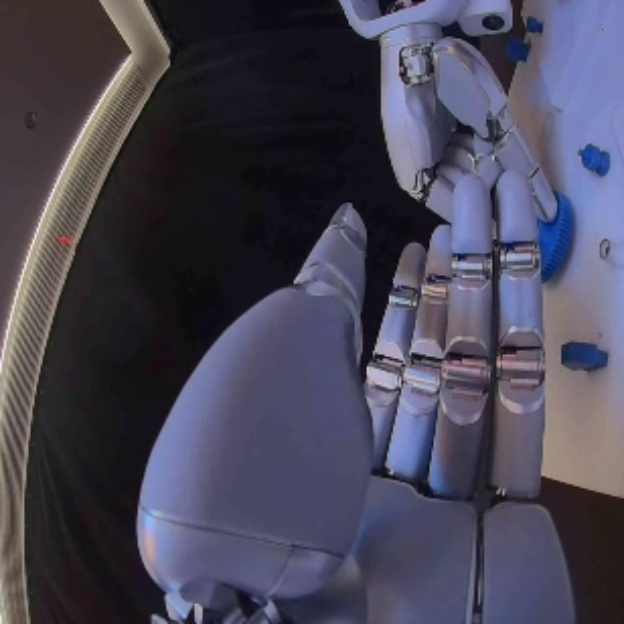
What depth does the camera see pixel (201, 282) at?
29.7 in
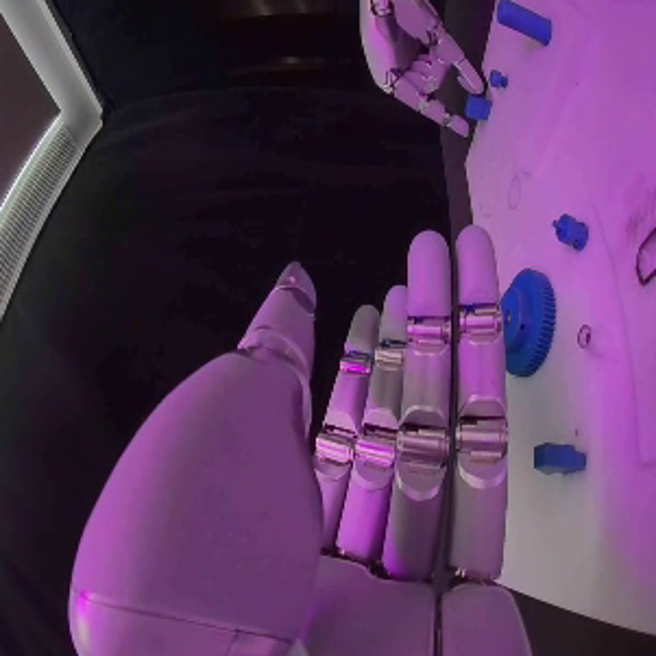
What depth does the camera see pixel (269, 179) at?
31.1 in
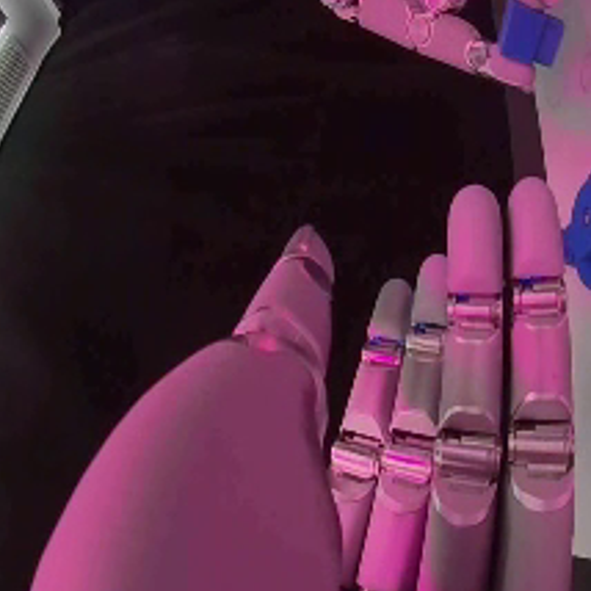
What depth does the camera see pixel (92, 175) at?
33.1 in
